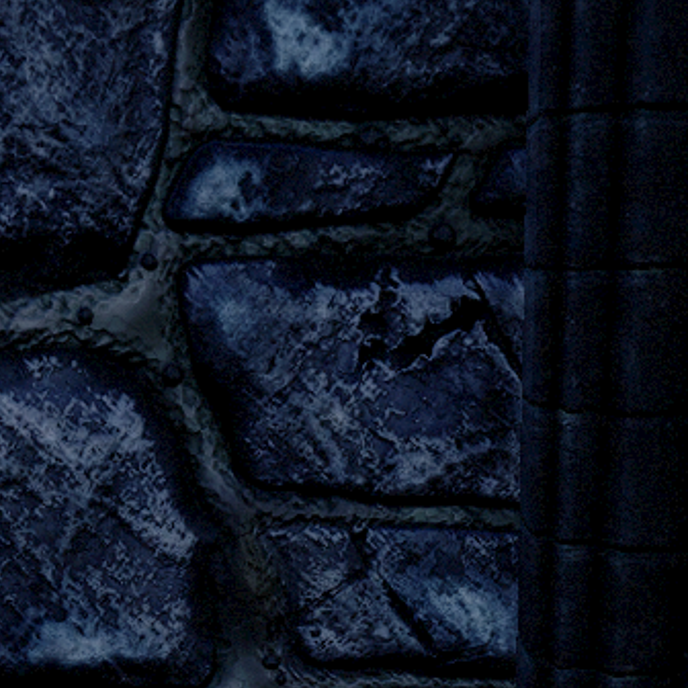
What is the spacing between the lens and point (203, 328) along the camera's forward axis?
138 cm

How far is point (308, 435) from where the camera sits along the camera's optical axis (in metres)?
1.40

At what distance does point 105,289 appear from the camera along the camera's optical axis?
4.51 feet

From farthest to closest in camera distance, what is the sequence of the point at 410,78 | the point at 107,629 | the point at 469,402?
the point at 107,629 > the point at 469,402 > the point at 410,78

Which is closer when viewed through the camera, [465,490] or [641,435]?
[641,435]

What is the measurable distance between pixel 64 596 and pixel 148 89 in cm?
110

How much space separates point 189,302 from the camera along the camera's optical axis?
53.9 inches

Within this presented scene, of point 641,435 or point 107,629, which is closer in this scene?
point 641,435

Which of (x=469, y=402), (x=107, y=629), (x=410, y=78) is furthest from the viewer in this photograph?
(x=107, y=629)

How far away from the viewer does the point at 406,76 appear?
4.21 ft

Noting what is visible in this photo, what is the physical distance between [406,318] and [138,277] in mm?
555

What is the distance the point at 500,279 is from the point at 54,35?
0.99 m

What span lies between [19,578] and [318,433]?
749 millimetres

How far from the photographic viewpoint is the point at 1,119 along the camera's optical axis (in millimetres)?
1331

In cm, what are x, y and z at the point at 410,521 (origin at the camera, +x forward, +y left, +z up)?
(142, -15, -39)

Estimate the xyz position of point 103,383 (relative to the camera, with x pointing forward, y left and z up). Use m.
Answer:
(1.40, 0.50, -0.09)

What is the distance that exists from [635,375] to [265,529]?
0.89m

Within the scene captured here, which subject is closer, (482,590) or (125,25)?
(125,25)

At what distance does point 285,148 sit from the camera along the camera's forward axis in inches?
51.8

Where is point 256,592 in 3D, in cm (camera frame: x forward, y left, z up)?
(146, 19, -56)

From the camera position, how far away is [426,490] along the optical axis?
1.41 metres

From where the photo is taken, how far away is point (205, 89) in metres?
1.30

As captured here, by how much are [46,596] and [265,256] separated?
91 centimetres
